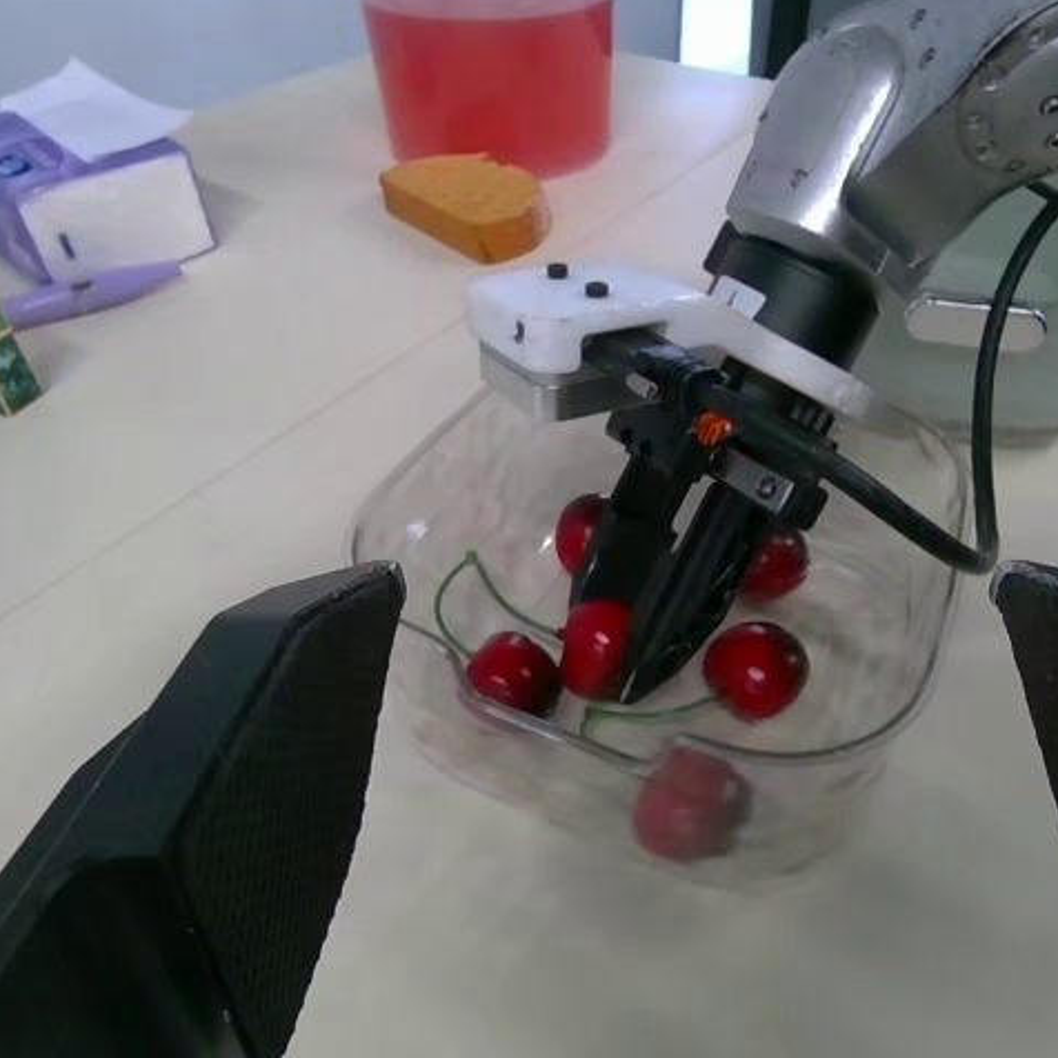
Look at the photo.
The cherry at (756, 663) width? roughly 3 centimetres
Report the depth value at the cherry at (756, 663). roughly 26 centimetres
